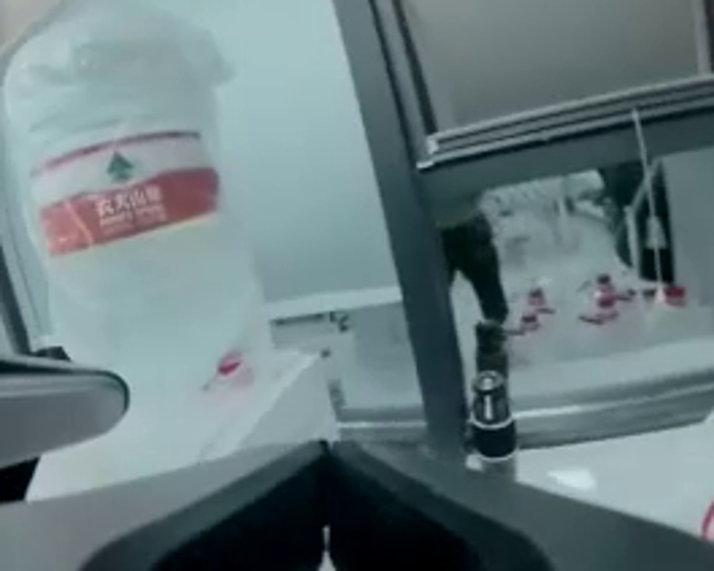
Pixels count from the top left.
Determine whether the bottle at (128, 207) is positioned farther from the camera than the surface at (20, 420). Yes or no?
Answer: yes
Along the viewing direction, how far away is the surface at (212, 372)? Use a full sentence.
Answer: The depth of the surface at (212, 372) is 44.2 cm.
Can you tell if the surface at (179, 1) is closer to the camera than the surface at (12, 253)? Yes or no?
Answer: yes
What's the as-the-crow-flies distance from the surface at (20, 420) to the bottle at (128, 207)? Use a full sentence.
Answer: The distance from the surface at (20, 420) to the bottle at (128, 207) is 30.4 cm.
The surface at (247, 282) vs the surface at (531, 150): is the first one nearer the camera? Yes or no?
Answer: yes
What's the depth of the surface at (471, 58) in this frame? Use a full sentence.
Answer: The camera depth at the surface at (471, 58) is 81.2 cm.
